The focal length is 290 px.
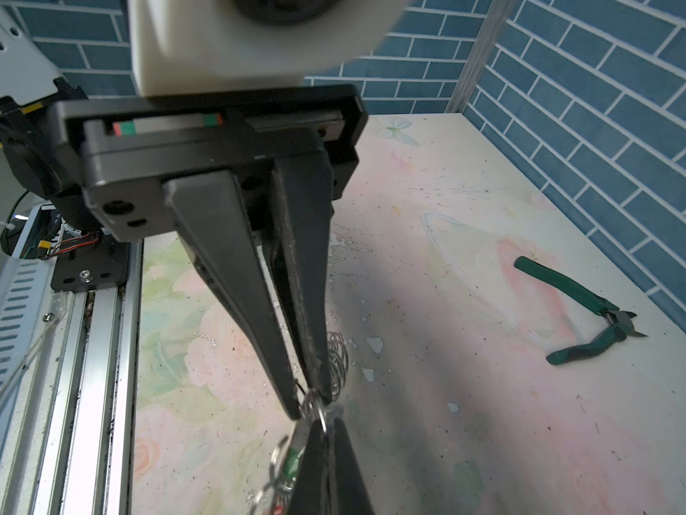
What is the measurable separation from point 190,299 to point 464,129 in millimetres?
687

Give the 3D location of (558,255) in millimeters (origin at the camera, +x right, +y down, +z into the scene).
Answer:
(352, -1, 500)

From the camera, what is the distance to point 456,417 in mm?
308

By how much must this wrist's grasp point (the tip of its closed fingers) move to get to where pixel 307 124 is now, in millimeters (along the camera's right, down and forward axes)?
(-6, -100, 18)

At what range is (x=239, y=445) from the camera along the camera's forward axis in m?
0.25

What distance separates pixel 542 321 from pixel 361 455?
0.30 m

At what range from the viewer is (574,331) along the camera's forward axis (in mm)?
410

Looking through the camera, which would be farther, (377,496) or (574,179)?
(574,179)

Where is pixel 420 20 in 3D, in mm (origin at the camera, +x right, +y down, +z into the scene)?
(159, -460, 634)

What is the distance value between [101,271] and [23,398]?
129mm

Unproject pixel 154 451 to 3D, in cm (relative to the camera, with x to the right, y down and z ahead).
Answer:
(-16.5, 15.8, 23.7)

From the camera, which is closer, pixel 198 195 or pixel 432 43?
pixel 198 195

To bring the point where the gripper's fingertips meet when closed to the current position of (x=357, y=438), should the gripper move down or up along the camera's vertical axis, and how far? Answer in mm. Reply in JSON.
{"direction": "down", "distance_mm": 110}

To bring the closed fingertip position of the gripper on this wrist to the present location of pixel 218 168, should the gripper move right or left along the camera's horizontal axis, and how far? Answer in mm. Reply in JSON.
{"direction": "left", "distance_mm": 31}

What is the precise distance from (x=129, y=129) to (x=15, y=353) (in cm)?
33.3

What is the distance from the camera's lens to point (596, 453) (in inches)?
12.44

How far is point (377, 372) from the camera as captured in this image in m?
0.32

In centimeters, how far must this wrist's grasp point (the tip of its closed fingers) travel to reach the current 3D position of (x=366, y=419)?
22.1

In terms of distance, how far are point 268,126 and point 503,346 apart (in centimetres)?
38.2

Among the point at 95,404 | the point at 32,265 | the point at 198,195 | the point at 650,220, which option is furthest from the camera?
the point at 650,220

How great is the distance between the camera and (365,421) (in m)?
0.29

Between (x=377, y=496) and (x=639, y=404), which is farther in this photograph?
(x=639, y=404)

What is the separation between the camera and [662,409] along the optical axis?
364 mm

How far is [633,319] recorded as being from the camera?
445mm

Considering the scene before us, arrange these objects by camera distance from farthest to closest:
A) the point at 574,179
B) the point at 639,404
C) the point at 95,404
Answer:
the point at 574,179 > the point at 639,404 > the point at 95,404

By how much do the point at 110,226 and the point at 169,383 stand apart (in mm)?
229

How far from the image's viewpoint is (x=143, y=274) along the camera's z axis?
33.4 cm
